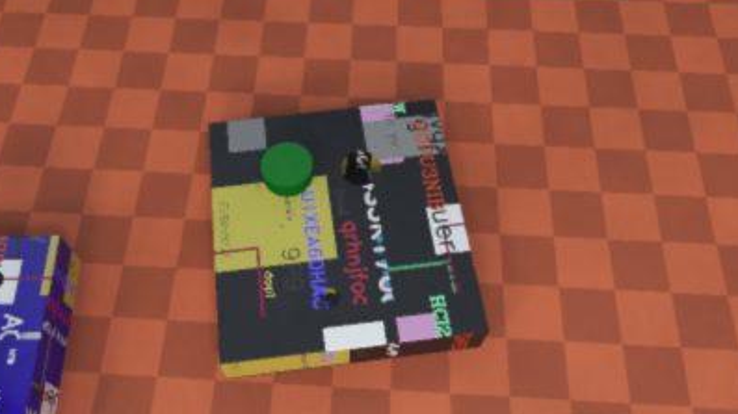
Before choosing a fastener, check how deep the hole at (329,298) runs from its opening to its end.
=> 0.2 in
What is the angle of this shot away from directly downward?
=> 27°
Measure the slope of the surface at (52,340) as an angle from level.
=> 90°
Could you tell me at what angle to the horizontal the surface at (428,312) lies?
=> 0°
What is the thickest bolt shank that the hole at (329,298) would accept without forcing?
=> 0.3 in
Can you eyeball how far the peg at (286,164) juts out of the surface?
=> 0.4 in
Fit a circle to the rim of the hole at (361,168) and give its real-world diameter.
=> 0.7 in
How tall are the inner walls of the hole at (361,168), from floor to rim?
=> 0.6 in
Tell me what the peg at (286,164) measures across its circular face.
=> 0.9 in
